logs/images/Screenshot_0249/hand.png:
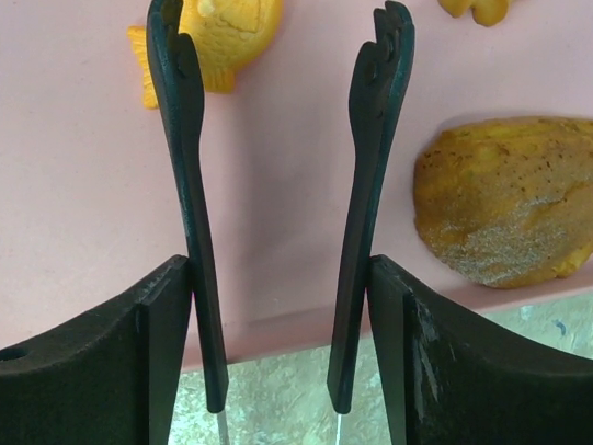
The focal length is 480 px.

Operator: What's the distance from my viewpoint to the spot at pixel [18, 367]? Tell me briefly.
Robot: About 2.5 in from the camera.
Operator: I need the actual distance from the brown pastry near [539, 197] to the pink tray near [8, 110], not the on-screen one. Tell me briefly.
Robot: Just about 7.3 in.
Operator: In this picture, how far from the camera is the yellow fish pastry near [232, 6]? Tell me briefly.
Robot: About 6.1 in from the camera.
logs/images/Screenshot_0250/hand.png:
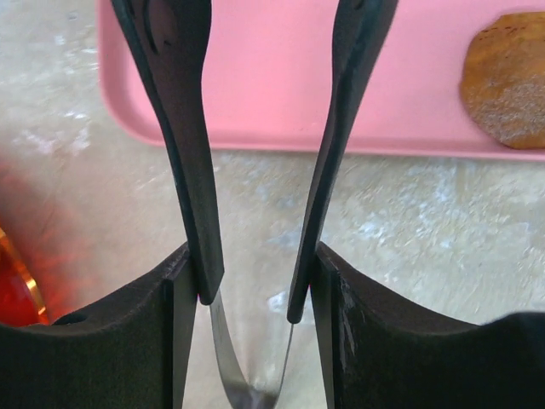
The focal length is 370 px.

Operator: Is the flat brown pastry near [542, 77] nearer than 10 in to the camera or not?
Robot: Yes.
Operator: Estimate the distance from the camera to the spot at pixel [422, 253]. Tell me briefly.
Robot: Maybe 8.2 in.
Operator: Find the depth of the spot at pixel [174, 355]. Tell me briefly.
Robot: 3.9 in from the camera.
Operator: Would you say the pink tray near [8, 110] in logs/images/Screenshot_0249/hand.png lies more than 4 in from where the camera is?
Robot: Yes.
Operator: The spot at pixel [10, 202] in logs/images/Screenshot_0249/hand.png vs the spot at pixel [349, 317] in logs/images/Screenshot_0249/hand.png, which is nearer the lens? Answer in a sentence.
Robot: It's the spot at pixel [349, 317] in logs/images/Screenshot_0249/hand.png.
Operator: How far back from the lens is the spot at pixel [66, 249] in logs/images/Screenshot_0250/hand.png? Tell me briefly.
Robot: Around 8.3 in.
